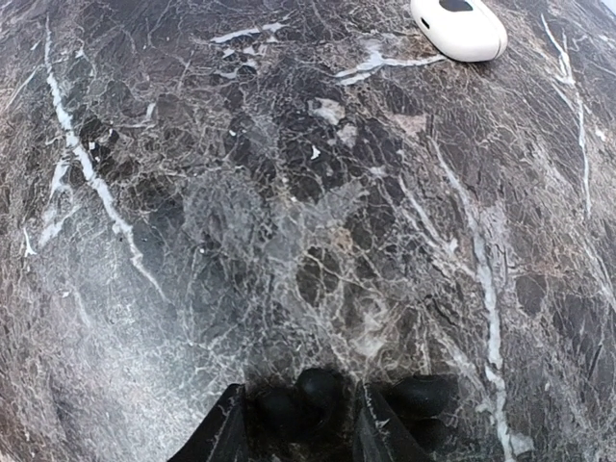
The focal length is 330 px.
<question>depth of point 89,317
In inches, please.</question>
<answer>4.2 in</answer>
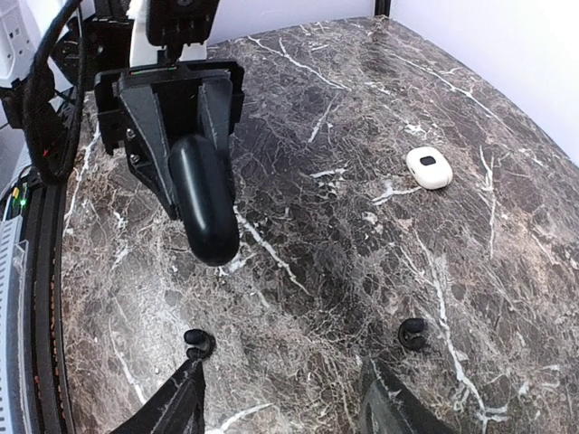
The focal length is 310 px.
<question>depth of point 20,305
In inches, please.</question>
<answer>10.0 in</answer>
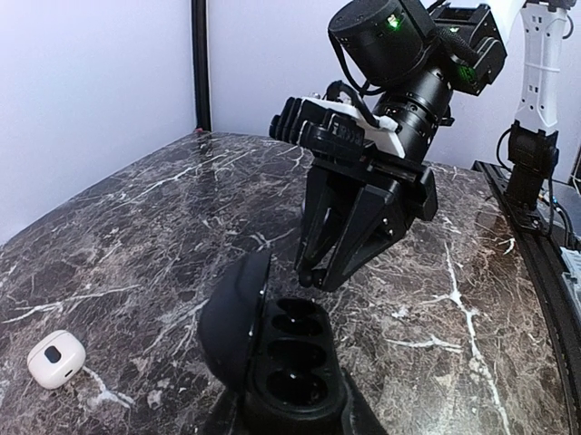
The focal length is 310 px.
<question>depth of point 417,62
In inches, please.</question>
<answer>7.7 in</answer>
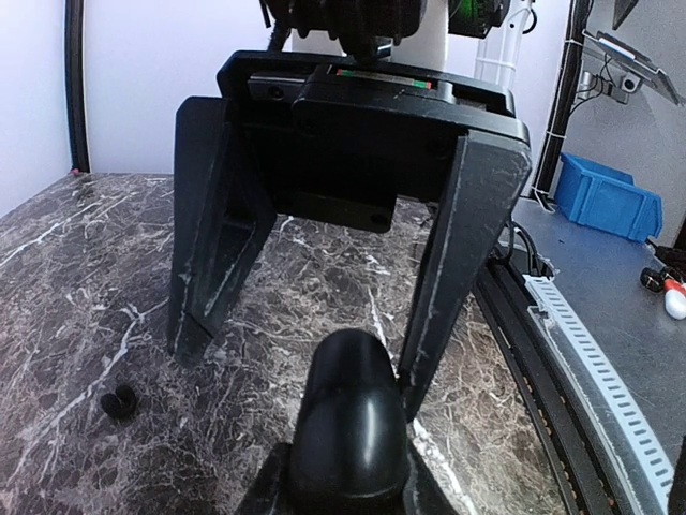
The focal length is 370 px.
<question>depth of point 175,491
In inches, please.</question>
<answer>6.8 in</answer>
